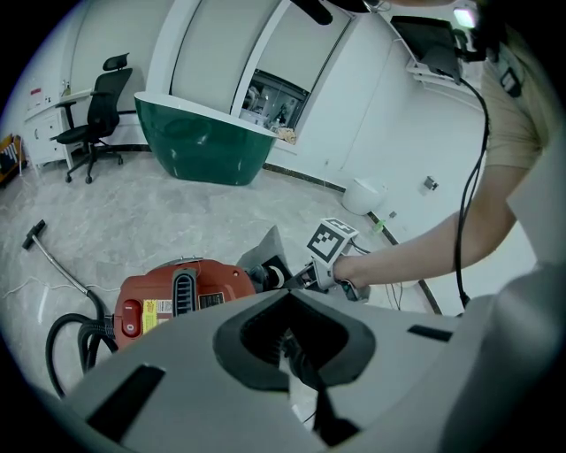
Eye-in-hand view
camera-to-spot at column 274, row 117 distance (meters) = 1.46
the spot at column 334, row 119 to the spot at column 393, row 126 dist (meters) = 1.19
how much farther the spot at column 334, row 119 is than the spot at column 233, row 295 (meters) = 1.26
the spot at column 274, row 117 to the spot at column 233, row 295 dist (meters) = 1.98
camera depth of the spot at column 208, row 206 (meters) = 0.89
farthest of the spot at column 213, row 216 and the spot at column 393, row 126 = spot at column 393, row 126
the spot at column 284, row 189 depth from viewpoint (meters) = 1.52
